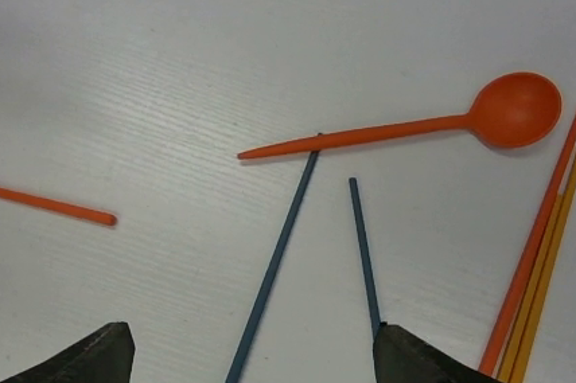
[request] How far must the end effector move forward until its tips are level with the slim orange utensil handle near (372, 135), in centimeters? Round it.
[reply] Approx. 17 centimeters.
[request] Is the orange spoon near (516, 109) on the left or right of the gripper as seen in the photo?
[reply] I'd say right.
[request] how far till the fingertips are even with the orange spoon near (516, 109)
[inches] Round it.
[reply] 7 inches along the approach axis.
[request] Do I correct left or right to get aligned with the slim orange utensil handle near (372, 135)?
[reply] My answer: right.
